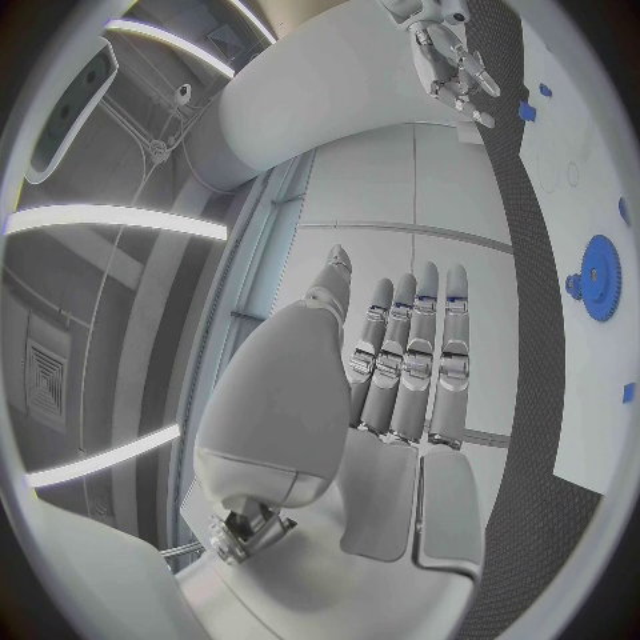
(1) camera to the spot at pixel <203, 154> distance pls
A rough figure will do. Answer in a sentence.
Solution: The estimated depth of the spot at pixel <203, 154> from the camera is 1.05 meters.
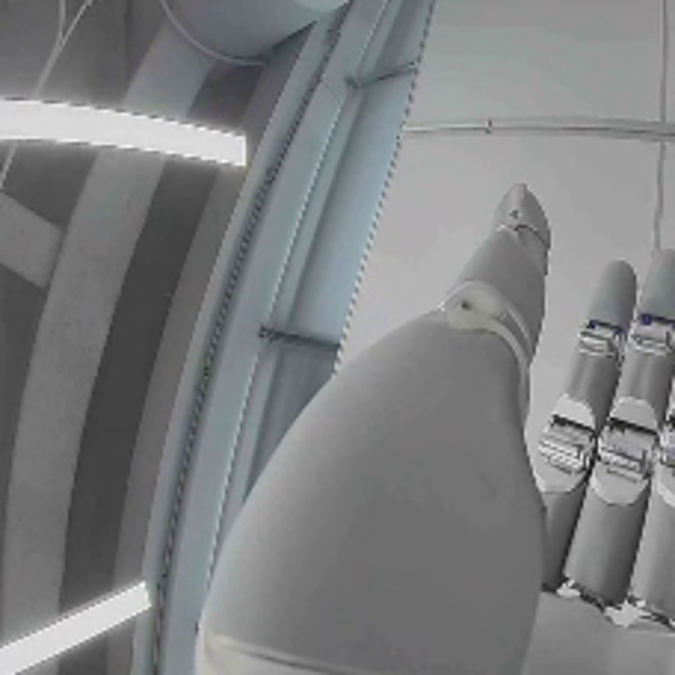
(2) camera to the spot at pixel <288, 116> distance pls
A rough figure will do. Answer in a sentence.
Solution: The estimated depth of the spot at pixel <288, 116> from the camera is 1.74 meters.
